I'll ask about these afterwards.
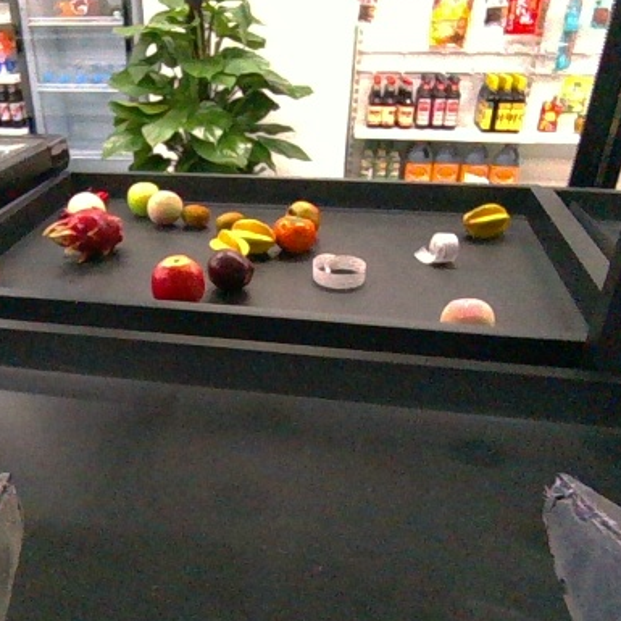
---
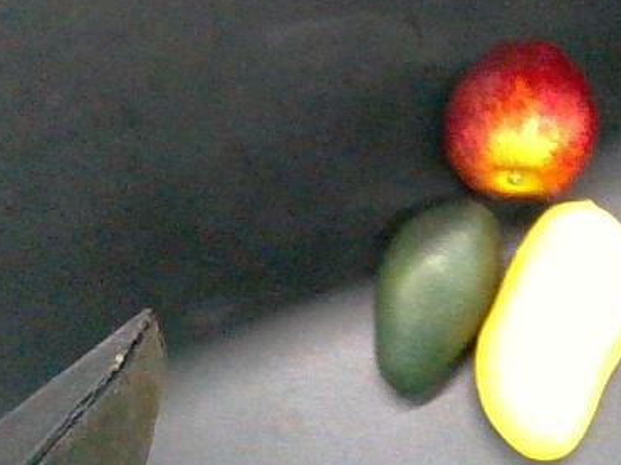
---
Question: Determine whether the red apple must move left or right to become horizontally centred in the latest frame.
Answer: Left

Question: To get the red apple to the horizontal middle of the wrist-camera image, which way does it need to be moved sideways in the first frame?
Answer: Right

